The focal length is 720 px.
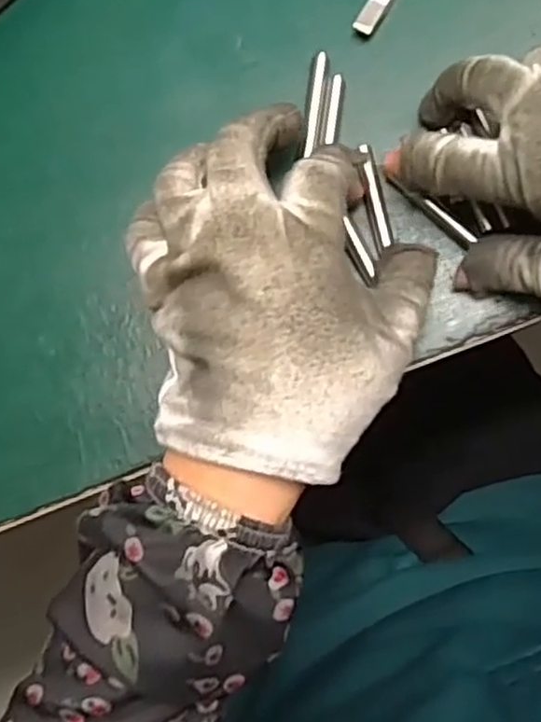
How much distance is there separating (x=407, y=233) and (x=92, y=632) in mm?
180

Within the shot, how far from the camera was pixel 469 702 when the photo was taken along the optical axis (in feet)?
0.830

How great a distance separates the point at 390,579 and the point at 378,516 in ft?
0.242

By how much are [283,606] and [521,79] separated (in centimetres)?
19.7

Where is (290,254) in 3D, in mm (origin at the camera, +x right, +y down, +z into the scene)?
(8, -37, 240)

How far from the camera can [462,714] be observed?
0.248 metres

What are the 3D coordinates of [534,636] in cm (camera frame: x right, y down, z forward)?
(10.0, 10.0, 27.7)

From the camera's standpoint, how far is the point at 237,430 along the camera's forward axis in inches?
9.53

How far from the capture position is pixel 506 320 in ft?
0.914

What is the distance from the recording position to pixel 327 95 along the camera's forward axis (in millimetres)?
293

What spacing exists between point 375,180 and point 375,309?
0.067m

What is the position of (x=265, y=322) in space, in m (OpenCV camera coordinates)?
(0.000, -0.014, 0.240)

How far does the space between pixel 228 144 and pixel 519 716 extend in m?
0.209

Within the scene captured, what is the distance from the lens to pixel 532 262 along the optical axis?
252 millimetres

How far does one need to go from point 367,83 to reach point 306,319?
4.89 inches

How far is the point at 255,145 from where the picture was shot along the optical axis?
0.249 m

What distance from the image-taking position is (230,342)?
0.246 m

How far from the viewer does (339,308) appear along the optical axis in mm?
242
